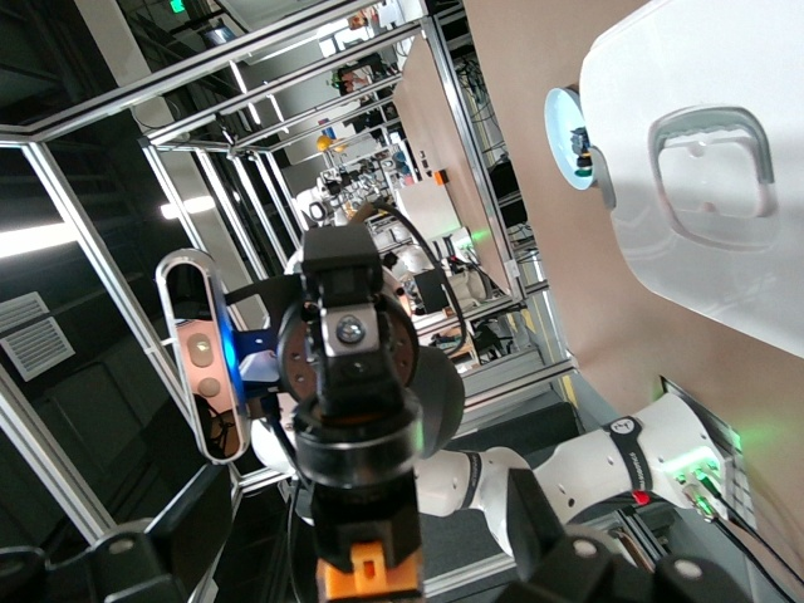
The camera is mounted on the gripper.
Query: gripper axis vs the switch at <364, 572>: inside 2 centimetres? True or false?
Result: false
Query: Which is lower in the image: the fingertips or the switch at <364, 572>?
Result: the switch at <364, 572>
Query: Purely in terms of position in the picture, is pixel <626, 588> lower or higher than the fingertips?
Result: lower
